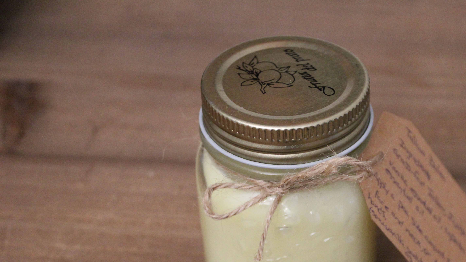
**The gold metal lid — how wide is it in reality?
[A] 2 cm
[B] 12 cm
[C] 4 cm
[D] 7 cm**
D

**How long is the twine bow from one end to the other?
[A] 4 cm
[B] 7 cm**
B

